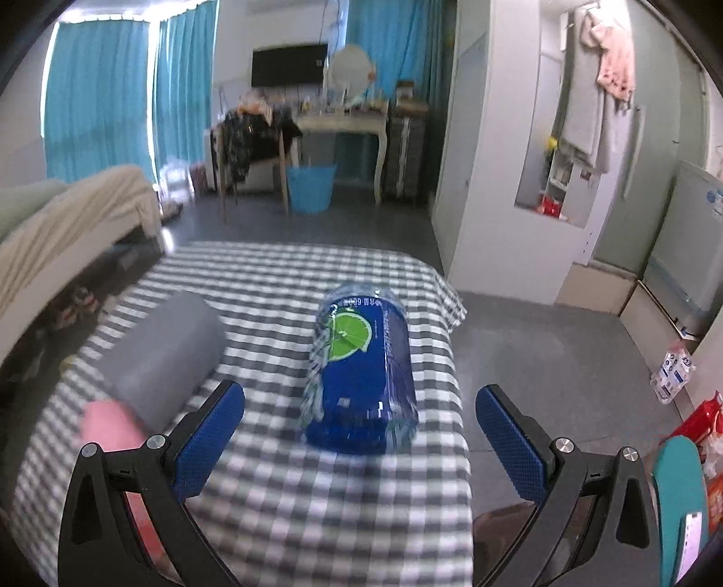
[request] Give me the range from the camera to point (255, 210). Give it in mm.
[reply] 1920
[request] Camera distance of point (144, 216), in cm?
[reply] 113.6
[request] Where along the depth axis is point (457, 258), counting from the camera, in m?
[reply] 1.144
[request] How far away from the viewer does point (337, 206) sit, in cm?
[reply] 201.3
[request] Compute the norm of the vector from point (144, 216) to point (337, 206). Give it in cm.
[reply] 136.4
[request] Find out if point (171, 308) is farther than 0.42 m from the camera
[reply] No
